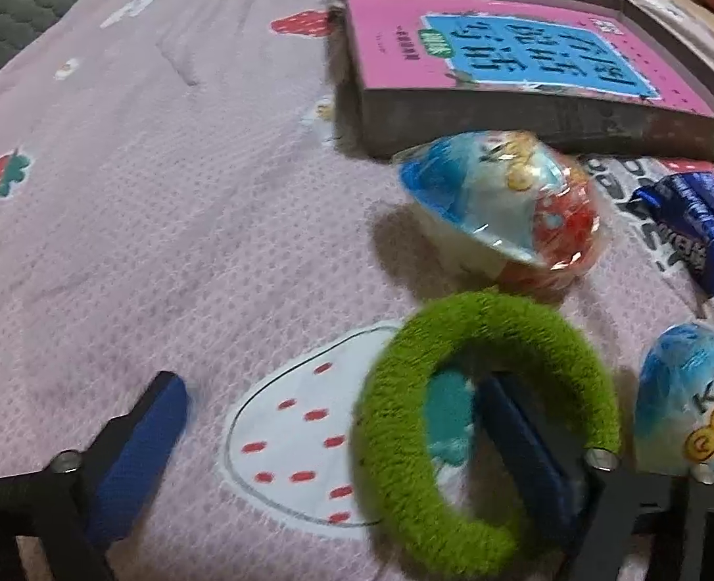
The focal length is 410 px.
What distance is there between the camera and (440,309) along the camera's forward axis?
0.110 meters

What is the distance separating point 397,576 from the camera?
84 mm

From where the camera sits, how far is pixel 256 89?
205mm

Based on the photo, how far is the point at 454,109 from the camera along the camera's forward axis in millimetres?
167

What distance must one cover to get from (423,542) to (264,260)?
10.2 centimetres

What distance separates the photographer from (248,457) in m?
0.101

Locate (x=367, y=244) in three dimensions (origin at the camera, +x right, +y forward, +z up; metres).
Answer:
(0.004, 0.144, 0.016)

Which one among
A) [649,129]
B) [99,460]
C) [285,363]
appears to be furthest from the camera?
[649,129]

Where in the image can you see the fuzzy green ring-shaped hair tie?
(483, 432)

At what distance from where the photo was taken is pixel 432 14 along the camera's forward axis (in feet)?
0.885

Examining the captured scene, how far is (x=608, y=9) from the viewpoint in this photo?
0.938 ft

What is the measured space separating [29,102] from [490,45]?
0.356m

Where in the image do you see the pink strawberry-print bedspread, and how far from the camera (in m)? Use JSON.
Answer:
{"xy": [95, 235], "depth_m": 0.144}

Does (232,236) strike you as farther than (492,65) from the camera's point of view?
No

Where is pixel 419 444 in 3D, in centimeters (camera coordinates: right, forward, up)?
(1.5, 9.2, -3.7)

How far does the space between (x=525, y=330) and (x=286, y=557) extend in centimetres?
8.7

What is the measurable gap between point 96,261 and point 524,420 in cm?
15.6

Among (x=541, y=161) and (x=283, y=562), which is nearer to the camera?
(x=283, y=562)

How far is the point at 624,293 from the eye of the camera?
0.431ft
